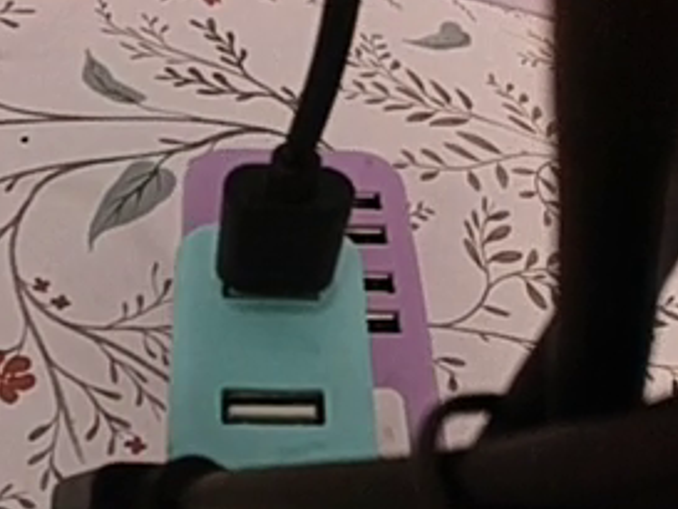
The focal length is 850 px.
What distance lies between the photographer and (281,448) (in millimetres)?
103

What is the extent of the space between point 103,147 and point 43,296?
50 mm

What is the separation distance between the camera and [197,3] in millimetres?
268

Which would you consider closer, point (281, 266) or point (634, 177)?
point (634, 177)

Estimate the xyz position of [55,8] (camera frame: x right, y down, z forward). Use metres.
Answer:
(-0.087, -0.080, 0.251)

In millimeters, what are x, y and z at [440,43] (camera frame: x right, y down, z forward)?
(36, -74, 289)

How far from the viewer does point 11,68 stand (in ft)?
0.76

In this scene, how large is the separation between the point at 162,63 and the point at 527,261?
121 mm

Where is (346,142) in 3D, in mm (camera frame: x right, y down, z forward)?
(2, -32, 243)

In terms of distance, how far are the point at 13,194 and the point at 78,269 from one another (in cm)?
2.9

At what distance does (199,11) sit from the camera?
0.875ft

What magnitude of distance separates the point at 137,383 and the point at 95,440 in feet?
0.06

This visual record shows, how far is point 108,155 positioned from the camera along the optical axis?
0.718 ft

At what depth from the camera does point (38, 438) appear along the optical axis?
0.17 meters

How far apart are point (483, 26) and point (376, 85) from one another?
66 millimetres

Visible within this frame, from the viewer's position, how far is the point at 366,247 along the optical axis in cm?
15.4

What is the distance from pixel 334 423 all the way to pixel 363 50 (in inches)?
7.51

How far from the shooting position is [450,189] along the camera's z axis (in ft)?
0.80

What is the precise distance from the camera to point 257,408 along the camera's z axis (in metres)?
0.10

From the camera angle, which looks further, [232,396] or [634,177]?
[232,396]
